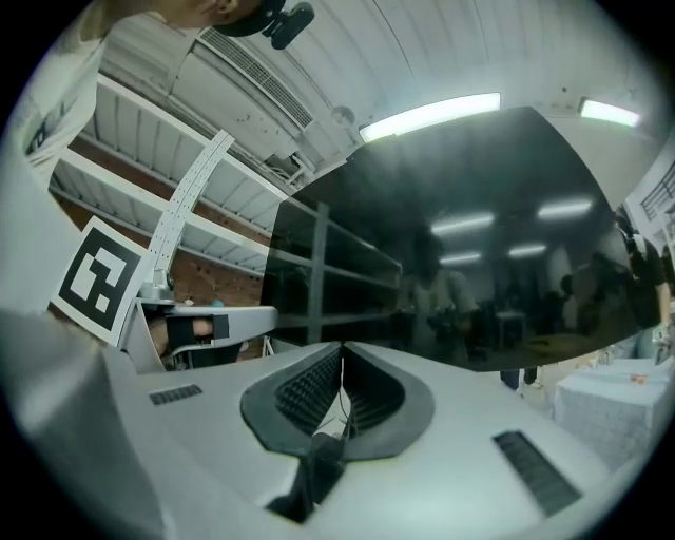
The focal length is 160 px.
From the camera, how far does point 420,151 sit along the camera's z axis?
35.4 cm

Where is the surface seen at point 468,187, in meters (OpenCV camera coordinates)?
(0.276, -0.173, 0.264)

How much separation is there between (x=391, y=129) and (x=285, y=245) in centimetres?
112.4

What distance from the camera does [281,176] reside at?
1594 millimetres

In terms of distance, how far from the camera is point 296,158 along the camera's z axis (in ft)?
4.521

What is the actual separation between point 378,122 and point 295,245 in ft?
3.540

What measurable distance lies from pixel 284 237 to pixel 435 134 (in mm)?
661

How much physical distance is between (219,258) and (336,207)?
3.925 feet

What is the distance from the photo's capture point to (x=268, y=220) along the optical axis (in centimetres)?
132.7

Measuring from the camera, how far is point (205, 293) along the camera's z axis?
1.074m

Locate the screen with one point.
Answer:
(455,253)

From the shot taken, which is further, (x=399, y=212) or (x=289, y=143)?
(x=289, y=143)

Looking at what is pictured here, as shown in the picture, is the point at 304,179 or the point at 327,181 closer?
the point at 327,181

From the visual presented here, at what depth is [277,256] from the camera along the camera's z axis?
65.4 centimetres

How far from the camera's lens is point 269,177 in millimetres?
1481

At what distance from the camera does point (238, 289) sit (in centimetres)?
134.5

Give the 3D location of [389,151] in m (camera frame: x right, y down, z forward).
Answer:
(0.156, -0.365, 0.420)

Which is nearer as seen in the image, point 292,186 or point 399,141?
point 399,141
